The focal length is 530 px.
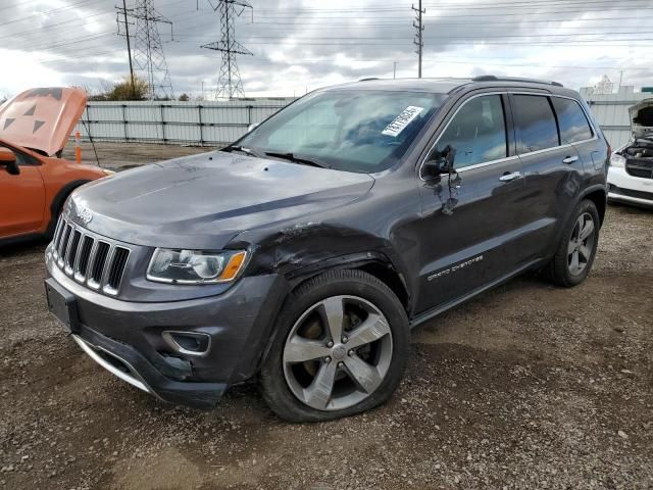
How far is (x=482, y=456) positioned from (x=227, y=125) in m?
22.5

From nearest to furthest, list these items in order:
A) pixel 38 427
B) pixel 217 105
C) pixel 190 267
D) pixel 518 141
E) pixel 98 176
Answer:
pixel 190 267 → pixel 38 427 → pixel 518 141 → pixel 98 176 → pixel 217 105

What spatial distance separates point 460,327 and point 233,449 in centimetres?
205

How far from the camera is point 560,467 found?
243 centimetres

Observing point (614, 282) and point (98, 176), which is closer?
point (614, 282)

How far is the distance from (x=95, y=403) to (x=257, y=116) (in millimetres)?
20885

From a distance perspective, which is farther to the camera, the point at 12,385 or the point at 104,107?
the point at 104,107

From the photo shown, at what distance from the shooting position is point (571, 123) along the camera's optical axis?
4531mm

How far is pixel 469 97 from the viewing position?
340 centimetres

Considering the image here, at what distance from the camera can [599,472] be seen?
2404mm

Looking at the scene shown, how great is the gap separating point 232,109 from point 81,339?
21.8m

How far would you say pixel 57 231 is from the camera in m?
2.97

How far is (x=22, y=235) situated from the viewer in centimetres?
566

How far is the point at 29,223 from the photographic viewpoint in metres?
5.68

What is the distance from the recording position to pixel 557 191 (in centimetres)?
415

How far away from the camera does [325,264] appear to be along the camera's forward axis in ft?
8.21

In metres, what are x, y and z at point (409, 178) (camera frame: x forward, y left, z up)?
(2.92, -0.46, 0.37)

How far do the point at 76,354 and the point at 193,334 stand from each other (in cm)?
164

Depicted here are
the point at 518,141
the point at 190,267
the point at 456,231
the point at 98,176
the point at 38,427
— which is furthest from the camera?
the point at 98,176

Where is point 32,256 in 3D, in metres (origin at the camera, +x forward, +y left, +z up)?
(5.75, 3.19, -0.13)

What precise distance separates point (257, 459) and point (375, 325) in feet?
2.80

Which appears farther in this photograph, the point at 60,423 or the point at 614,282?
the point at 614,282

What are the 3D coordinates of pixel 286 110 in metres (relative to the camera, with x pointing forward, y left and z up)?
(4.13, 0.31, 1.04)
